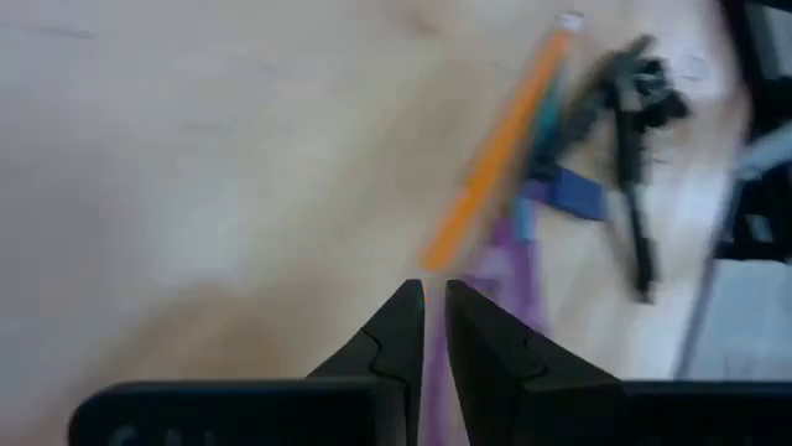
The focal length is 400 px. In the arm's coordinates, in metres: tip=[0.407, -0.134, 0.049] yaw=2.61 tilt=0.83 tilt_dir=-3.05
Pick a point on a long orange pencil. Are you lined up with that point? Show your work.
Long orange pencil: at (504, 138)
Where the gripper would land if lowered vertically: (360, 291)
Error right in the picture ≈ 0.075 m
Error up in the picture ≈ 0.067 m
Picture right, in the arm's axes = (cos(yaw), sin(yaw)) = (cos(2.61), sin(2.61)) = (-0.862, 0.507)
Picture up, in the arm's axes = (-sin(yaw), cos(yaw)) = (-0.507, -0.862)
Move = error right · picture right + error up · picture up = 0.075 · (-0.862, 0.507) + 0.067 · (-0.507, -0.862) = (-0.099, -0.020) m
Goal = tip + move = (0.407, -0.134) + (-0.099, -0.020) = (0.308, -0.154) m
Length of the move = √((-0.099)² + (-0.020)²) = 0.101 m
Lined up (within 0.02 m)? 0.101 ≥ 0.02, so no
